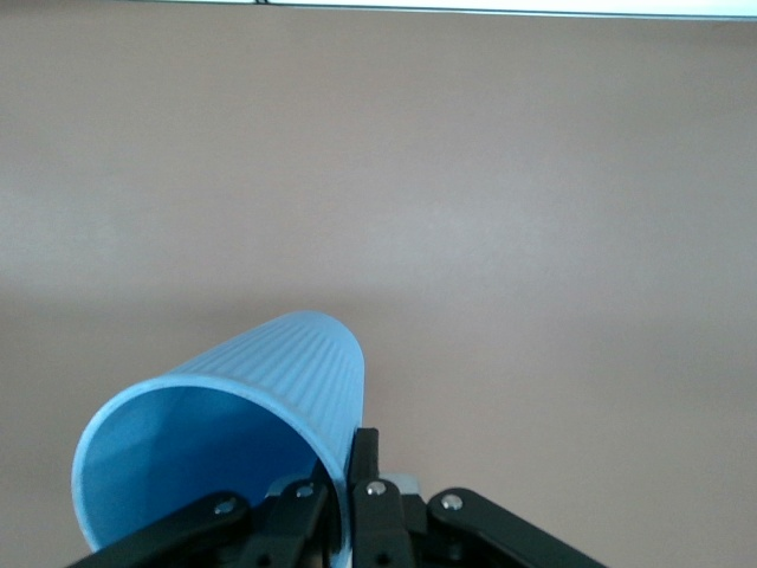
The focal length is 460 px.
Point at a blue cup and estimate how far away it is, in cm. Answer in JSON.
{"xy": [243, 419], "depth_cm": 20.7}
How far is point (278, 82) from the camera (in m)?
0.510
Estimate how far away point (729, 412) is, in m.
0.524
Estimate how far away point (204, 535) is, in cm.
10.0
